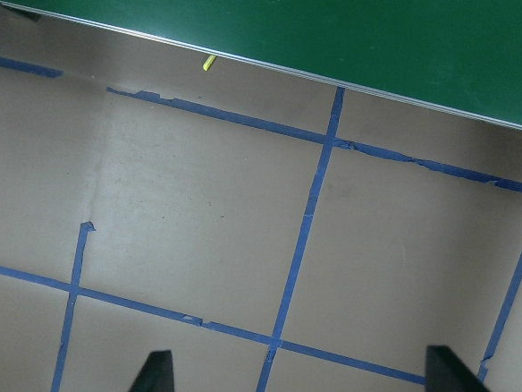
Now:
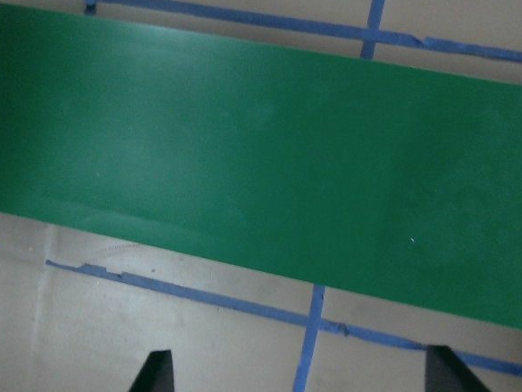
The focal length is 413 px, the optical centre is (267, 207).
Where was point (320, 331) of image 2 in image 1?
[334, 148]
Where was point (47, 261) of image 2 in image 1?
[108, 88]
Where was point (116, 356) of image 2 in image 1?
[166, 169]
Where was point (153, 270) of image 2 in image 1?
[199, 97]
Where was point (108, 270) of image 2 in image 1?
[161, 97]
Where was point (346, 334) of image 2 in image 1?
[354, 150]
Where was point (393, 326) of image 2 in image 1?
[391, 143]
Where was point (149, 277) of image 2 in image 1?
[196, 102]
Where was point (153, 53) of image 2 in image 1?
out of view
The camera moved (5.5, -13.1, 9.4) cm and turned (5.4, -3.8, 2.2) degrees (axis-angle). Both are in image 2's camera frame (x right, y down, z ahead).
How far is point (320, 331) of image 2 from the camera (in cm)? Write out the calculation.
In image 1: (334, 148)
Lens distortion: small
Without the rotation = (334, 148) rotated by (-5.4, 3.8, -2.2) degrees = (360, 184)
Parallax in y = 184 - 331 = -147 px
Pixels from centre = 184 - 207 = -23 px
Depth = (focal length * move down - pixels from centre * move ahead) / parallax = (413 * (-13.1) - (-23) * 9.4) / (-147) = (-5410.3 - (-216.2)) / (-147) = -5194.1 / (-147) = 35.3 cm
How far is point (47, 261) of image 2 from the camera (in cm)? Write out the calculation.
In image 1: (108, 88)
Lens distortion: small
Without the rotation = (108, 88) rotated by (-5.4, 3.8, -2.2) degrees = (138, 137)
Parallax in y = 137 - 261 = -124 px
Pixels from centre = 137 - 207 = -70 px
Depth = (focal length * move down - pixels from centre * move ahead) / parallax = (413 * (-13.1) - (-70) * 9.4) / (-124) = (-5410.3 - (-658)) / (-124) = -4752.3 / (-124) = 38.3 cm
